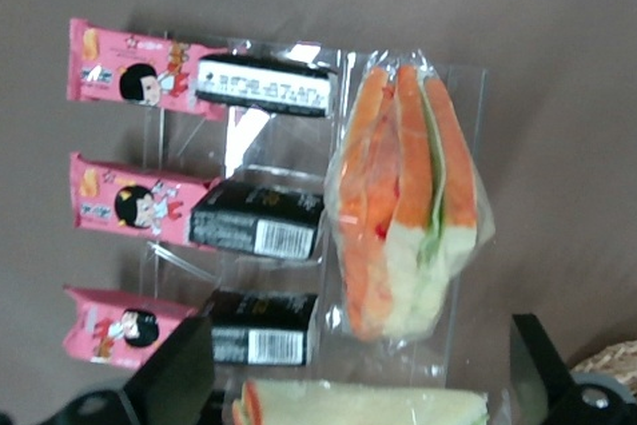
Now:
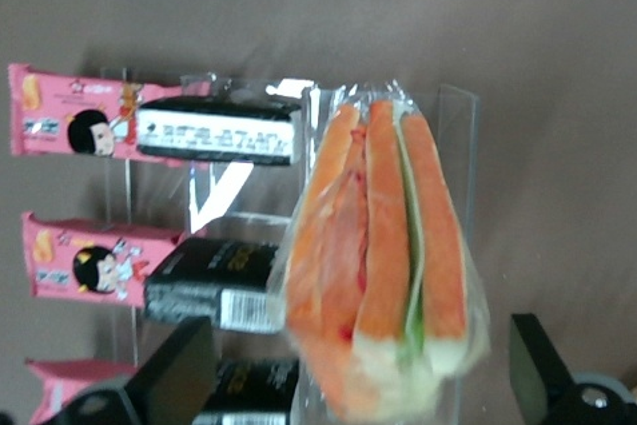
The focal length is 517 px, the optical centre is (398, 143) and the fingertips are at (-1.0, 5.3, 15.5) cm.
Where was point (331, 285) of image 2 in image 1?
[374, 190]
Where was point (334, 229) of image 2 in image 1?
[374, 153]
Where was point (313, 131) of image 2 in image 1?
[347, 89]
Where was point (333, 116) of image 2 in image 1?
[367, 76]
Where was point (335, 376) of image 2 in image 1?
[365, 271]
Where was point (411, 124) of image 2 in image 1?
[433, 85]
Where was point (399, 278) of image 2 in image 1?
[426, 188]
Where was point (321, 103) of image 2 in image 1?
[355, 65]
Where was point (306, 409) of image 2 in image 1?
[324, 324]
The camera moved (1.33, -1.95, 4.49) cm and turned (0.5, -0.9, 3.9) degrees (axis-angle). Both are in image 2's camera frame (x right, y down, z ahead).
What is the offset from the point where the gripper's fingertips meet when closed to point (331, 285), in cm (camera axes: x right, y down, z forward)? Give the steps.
In image 1: (374, 190)
Lens distortion: small
Corrected for the turn = (374, 190) rotated by (-0.5, 0.9, -3.9) degrees = (386, 196)
Shift in y = 196 - 285 = -89 px
Pixels from centre = 196 - 143 = 53 px
Depth = (focal length * move down - pixels from centre * move ahead) / shift = (517 * (-1.95) - 53 * 4.49) / (-89) = (-1008.15 - 237.97) / (-89) = -1246.12 / (-89) = 14.0 cm
Right of the camera = (x - centre x) * depth / focal length = (331 - 398) * 14.0 / 517 = -1.8 cm
Down from the camera = (y - centre y) * depth / focal length = (285 - 143) * 14.0 / 517 = 3.8 cm
From the fingertips = (right, down, depth) - fingertips = (-1.8, 3.8, 14.0) - (-1.0, 5.3, 15.5) = (-0.8, -1.5, -1.5) cm
Between the fingers? maybe
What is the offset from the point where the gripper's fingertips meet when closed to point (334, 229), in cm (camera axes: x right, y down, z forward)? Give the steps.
In image 1: (374, 153)
Lens distortion: small
Corrected for the turn = (374, 153) rotated by (-0.5, 0.9, -3.9) degrees = (383, 159)
Shift in y = 159 - 229 = -70 px
Pixels from centre = 159 - 143 = 16 px
Depth = (focal length * move down - pixels from centre * move ahead) / shift = (517 * (-1.95) - 16 * 4.49) / (-70) = (-1008.15 - 71.84) / (-70) = -1079.99 / (-70) = 15.4 cm
Right of the camera = (x - centre x) * depth / focal length = (334 - 398) * 15.4 / 517 = -1.9 cm
Down from the camera = (y - centre y) * depth / focal length = (229 - 143) * 15.4 / 517 = 2.6 cm
From the fingertips = (right, down, depth) - fingertips = (-1.9, 2.6, 15.4) - (-1.0, 5.3, 15.5) = (-0.9, -2.7, -0.1) cm
Between the fingers? no
